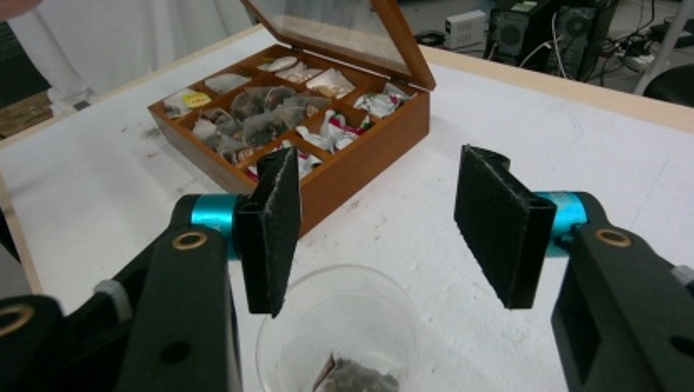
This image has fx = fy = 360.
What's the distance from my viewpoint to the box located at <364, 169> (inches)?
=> 13.2 in from the camera.
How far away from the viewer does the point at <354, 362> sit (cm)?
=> I'd say 21.4 cm.
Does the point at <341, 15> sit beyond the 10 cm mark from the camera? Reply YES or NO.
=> YES
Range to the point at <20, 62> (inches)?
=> Roughly 66.1 in.
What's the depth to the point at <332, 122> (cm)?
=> That's 34.9 cm.
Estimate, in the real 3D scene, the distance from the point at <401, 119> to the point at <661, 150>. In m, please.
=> Best guess: 0.240 m.
